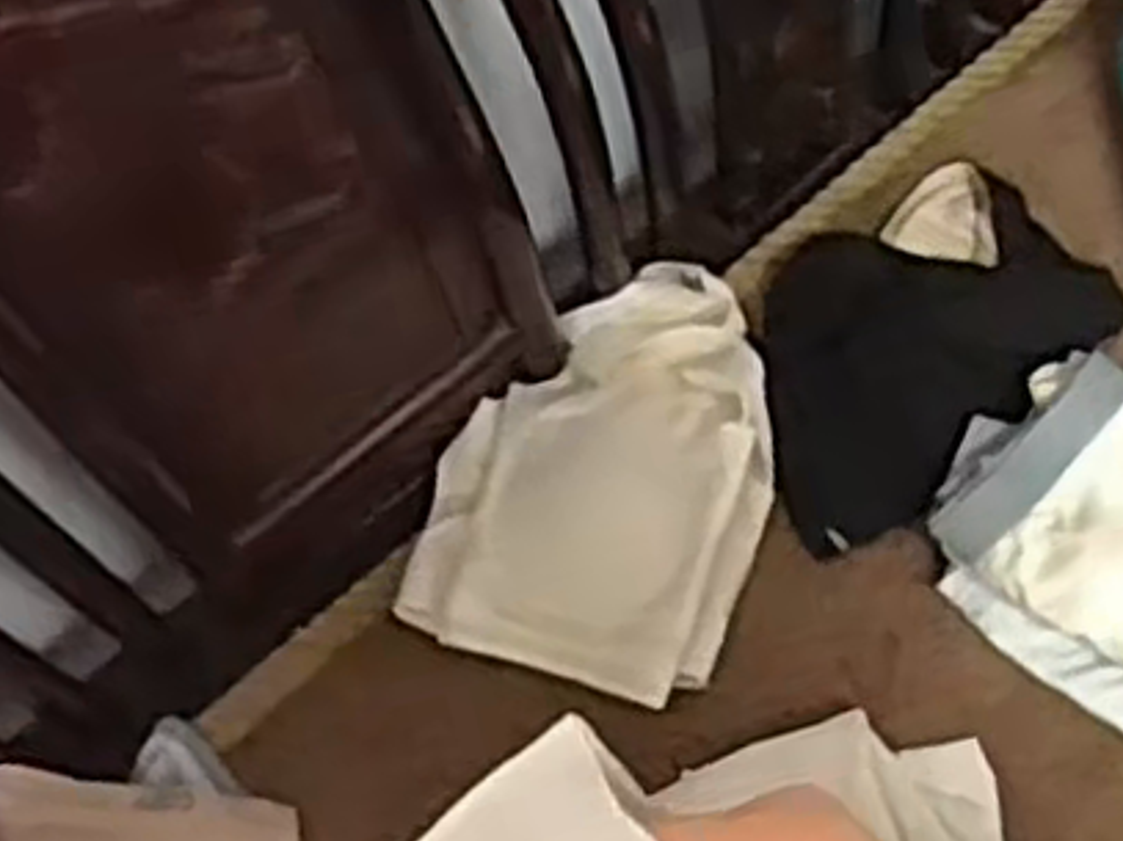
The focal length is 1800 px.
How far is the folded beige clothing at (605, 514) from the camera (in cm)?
101.0
